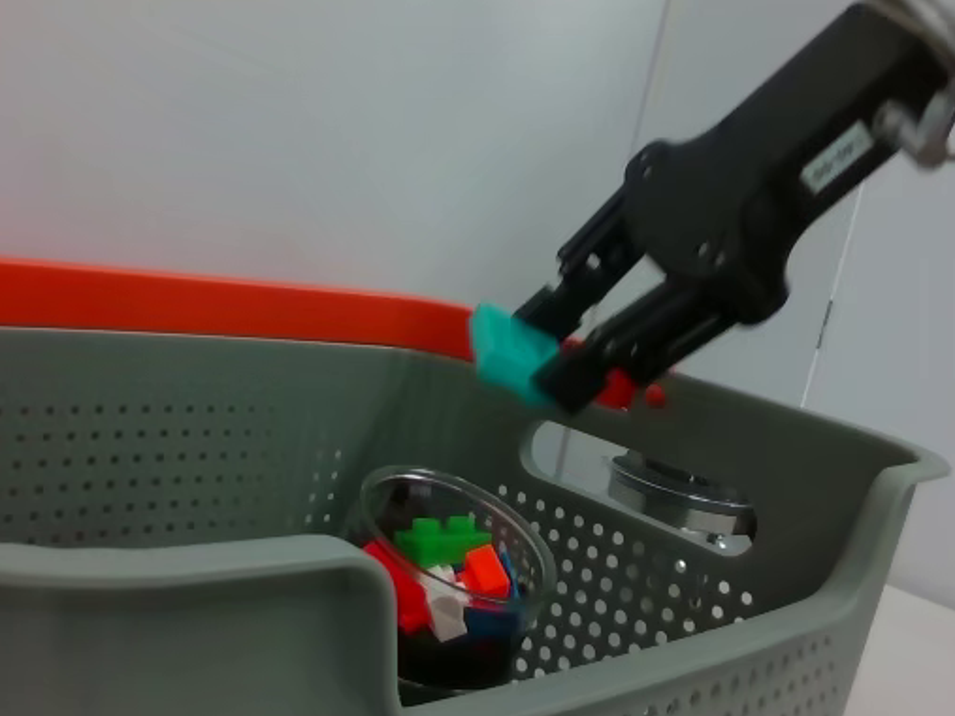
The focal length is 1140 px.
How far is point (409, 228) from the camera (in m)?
0.553
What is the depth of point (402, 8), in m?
0.512
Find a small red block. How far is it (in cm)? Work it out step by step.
Position in the image: (486, 579)
Edges: (472, 550), (494, 596)
Apparent size = sqrt((494 - 472)^2 + (596 - 550)^2) = 51 px
Actual size: about 1.7 cm
Depth = focal length * actual size / apparent size = 1140 * 1.7 / 51 = 38.0 cm
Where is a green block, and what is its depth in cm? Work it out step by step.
Position in the image: (428, 545)
Edges: (396, 545), (490, 538)
Apparent size = sqrt((490 - 396)^2 + (545 - 538)^2) = 94 px
Actual size: about 3.2 cm
Depth = focal length * actual size / apparent size = 1140 * 3.2 / 94 = 38.8 cm
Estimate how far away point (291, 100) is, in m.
0.483
